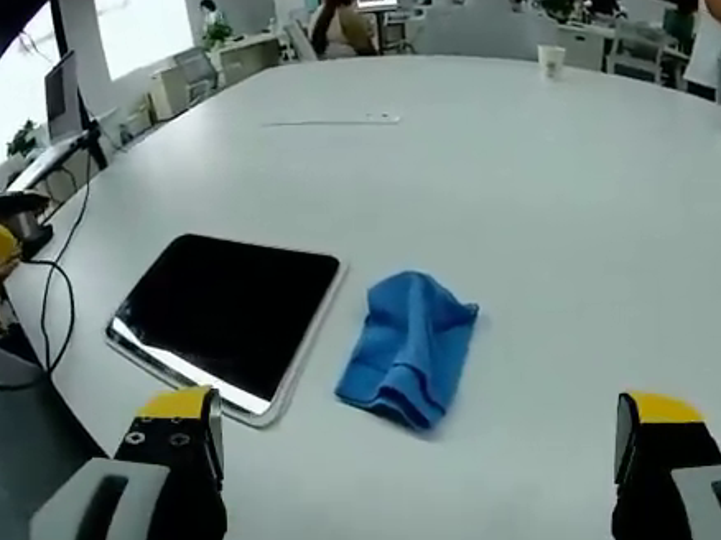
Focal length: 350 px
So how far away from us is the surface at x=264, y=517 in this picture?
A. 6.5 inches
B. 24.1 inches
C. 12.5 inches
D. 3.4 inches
A

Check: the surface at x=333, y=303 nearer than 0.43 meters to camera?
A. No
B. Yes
B

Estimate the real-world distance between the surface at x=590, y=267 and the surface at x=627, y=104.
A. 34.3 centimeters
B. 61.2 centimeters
B

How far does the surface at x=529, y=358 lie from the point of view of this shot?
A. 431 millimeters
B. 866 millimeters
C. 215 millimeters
C

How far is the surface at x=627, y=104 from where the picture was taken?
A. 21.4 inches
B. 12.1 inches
A

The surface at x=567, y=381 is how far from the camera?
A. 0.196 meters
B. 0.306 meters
A

